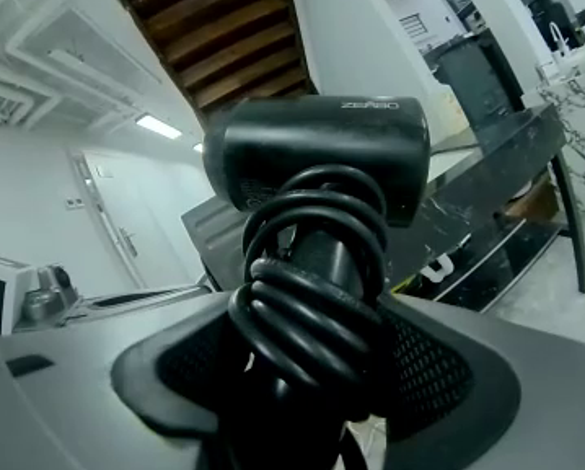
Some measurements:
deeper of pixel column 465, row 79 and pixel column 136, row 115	Pixel column 136, row 115
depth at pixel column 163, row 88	2.42 m
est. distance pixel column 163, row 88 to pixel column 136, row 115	0.49 m
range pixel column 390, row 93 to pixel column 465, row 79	0.52 m
